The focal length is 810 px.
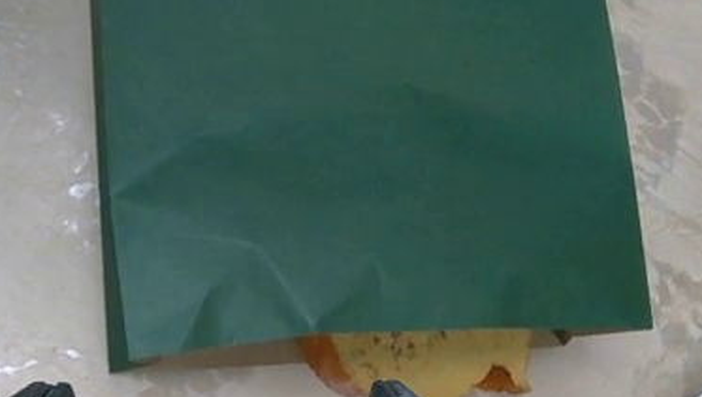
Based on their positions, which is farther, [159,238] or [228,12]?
[228,12]

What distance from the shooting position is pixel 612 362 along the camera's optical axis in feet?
1.495

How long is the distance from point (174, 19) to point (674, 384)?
33.5 centimetres

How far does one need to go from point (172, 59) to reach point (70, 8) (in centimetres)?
11.1

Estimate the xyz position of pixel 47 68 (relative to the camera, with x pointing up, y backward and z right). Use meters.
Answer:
(0.065, -0.395, -0.151)

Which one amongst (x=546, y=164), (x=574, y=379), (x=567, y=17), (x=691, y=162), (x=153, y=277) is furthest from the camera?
(x=691, y=162)

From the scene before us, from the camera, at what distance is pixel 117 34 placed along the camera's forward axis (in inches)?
12.89

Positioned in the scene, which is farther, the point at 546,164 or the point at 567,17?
the point at 567,17

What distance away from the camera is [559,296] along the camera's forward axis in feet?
1.140

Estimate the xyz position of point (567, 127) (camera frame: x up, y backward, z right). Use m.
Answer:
(0.031, -0.383, 0.096)

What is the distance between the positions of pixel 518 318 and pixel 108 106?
0.185m

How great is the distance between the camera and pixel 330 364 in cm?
38.4

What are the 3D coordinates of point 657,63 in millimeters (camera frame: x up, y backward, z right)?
(81, -526, 185)

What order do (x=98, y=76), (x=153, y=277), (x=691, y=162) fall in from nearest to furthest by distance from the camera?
(x=153, y=277), (x=98, y=76), (x=691, y=162)

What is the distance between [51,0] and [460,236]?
0.237m

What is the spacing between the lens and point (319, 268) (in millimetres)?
310

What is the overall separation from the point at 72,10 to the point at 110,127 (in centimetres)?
12.3

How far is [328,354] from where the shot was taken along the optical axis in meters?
0.383

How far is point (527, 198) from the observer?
0.360m

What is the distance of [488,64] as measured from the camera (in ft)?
1.242

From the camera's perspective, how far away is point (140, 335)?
0.298 m

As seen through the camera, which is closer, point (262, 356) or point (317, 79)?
point (317, 79)

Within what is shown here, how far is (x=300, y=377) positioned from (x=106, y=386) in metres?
0.094
